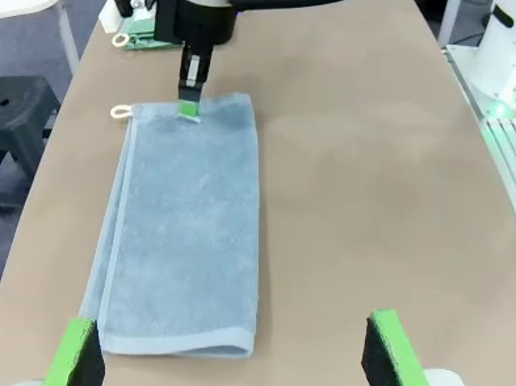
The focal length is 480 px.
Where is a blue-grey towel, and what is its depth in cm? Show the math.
Pixel: (176, 263)
Opposite edges: (102, 223), (257, 226)
Span in pixels = √((257 - 102)² + (226 - 223)²) = 155 px
Real span ≈ 17.2 cm
Depth = focal length · real span / span in pixels = 480 · 17.2 / 155 = 53.3 cm
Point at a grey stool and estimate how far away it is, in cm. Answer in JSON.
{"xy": [4, 121], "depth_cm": 133.2}
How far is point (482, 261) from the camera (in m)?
0.48
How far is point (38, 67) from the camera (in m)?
2.25
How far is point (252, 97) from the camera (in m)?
0.65
